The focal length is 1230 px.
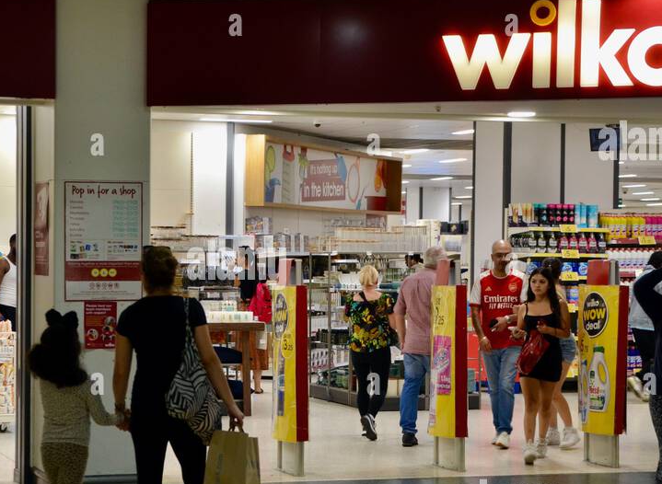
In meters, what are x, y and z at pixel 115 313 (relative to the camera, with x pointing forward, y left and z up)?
(7.50, 1.32, -0.44)

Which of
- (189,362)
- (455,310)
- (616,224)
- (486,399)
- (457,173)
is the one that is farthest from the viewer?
(457,173)

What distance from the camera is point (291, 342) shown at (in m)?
8.82

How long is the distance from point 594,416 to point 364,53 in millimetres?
3354

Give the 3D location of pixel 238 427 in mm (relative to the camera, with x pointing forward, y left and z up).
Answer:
(5614, 426, -852)

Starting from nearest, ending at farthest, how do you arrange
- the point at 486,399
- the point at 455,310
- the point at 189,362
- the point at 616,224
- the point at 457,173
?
1. the point at 189,362
2. the point at 455,310
3. the point at 486,399
4. the point at 616,224
5. the point at 457,173

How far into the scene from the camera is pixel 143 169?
300 inches

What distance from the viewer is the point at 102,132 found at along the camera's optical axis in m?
7.52

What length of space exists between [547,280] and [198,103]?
334 centimetres

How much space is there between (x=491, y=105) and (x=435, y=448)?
2877 mm

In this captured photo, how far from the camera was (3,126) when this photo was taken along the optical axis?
54.2 ft

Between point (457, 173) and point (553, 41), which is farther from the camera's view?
point (457, 173)

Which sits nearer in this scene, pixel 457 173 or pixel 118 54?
pixel 118 54

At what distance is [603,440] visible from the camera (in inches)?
367

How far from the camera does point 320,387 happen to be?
44.4 feet

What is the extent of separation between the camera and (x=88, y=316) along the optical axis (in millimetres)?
7458

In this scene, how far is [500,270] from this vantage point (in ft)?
33.8

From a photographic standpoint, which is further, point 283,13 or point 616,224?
point 616,224

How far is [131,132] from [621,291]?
3.77m

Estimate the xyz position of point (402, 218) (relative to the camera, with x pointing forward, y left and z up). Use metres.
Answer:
(26.56, -1.52, 0.49)

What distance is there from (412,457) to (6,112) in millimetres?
9179

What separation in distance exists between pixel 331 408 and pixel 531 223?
3.94 m

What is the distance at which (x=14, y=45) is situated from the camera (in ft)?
23.9
